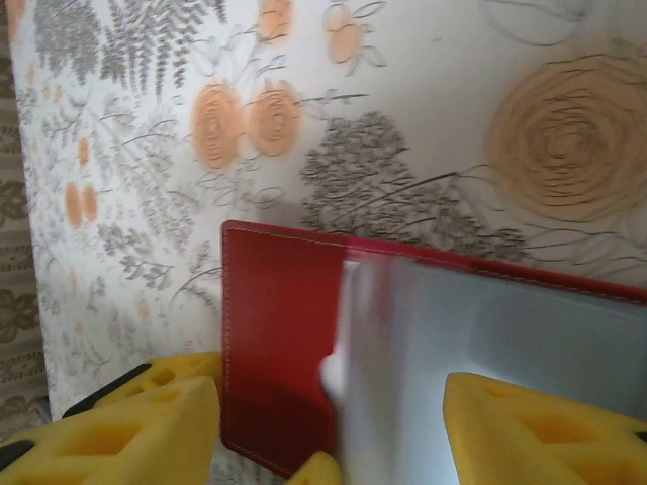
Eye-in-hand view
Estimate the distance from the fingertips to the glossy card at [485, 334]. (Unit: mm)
The fingertips are 44 mm from the glossy card at [485, 334].
